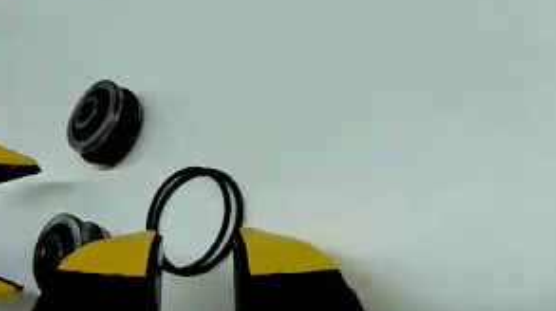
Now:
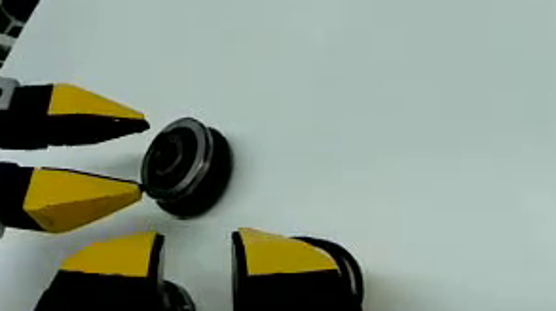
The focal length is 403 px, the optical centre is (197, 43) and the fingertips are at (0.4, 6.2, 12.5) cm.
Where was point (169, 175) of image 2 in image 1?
[86, 128]
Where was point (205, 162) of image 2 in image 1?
[115, 113]
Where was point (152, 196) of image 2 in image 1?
[74, 148]
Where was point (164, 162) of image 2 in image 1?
[82, 117]
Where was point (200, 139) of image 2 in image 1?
[112, 96]
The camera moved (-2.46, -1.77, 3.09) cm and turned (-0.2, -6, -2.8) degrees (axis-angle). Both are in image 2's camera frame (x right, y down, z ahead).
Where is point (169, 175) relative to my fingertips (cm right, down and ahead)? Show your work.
Match in image 1: (86, 128)
Lens distortion: small
Corrected for the turn = (86, 128) rotated by (0.2, 6, 2.8) degrees = (126, 120)
Disparity in y = 120 − 175 = -55 px
Pixels from centre = 120 − 43 = 77 px
Depth = (focal length × move down − pixels from centre × move ahead) / disparity = (403 × (-1.77) − 77 × 3.09) / (-55) = (-713.31 − 237.93) / (-55) = -951.24 / (-55) = 17.3 cm
Right of the camera ≈ -1.2 cm
Down from the camera ≈ 5.9 cm
From the fingertips = (right, down, depth) − fingertips = (-1.2, 5.9, 17.3) − (0.4, 6.2, 12.5) = (-1.6, -0.3, 4.8) cm
Would the fingertips close on that exact spot? no
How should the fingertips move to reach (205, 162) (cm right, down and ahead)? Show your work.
Match in image 1: (115, 113)
Lens distortion: small
Corrected for the turn = (115, 113) rotated by (0.2, 6, 2.8) degrees = (155, 107)
Disparity in y = 107 − 162 = -55 px
Pixels from centre = 107 − 43 = 64 px
Depth = (focal length × move down − pixels from centre × move ahead) / disparity = (403 × (-1.77) − 64 × 3.09) / (-55) = (-713.31 − 197.76) / (-55) = -911.07 / (-55) = 16.6 cm
Right of the camera = (x − centre x) × depth / focal length = (205 − 197) × 16.6 / 403 = 0.3 cm
Down from the camera = (y − centre y) × depth / focal length = (162 − 43) × 16.6 / 403 = 4.9 cm
From the fingertips = (right, down, depth) − fingertips = (0.3, 4.9, 16.6) − (0.4, 6.2, 12.5) = (-0.1, -1.3, 4.1) cm
Would the fingertips close on that exact spot? no
